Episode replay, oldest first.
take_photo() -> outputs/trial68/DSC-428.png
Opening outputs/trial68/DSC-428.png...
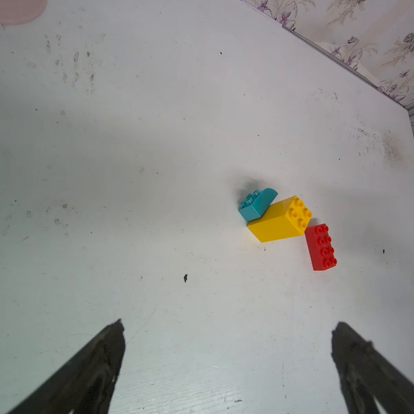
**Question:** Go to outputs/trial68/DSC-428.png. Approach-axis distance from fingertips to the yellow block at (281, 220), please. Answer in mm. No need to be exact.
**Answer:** approx. 169 mm

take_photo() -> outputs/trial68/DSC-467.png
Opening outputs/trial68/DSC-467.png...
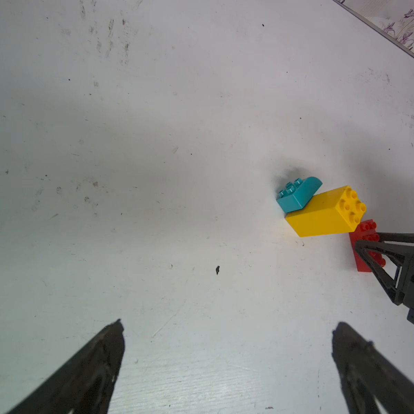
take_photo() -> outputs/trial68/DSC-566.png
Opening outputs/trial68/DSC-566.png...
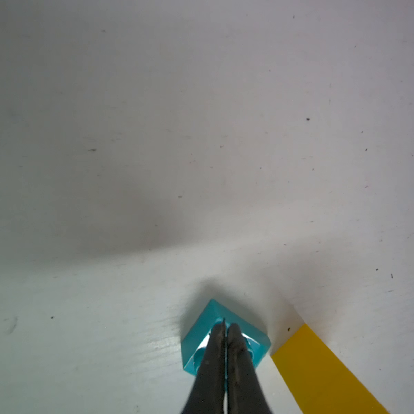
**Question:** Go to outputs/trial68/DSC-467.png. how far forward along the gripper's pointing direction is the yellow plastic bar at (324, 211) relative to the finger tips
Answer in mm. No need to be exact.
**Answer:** approx. 145 mm

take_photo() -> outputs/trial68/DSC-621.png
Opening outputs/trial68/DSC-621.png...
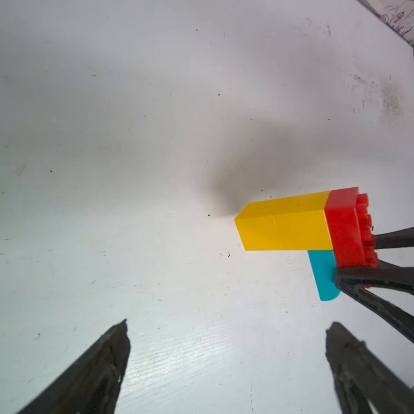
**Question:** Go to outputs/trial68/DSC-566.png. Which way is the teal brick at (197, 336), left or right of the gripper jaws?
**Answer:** left

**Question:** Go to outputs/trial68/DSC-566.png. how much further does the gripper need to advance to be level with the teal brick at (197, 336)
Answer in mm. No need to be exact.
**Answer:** approx. 23 mm

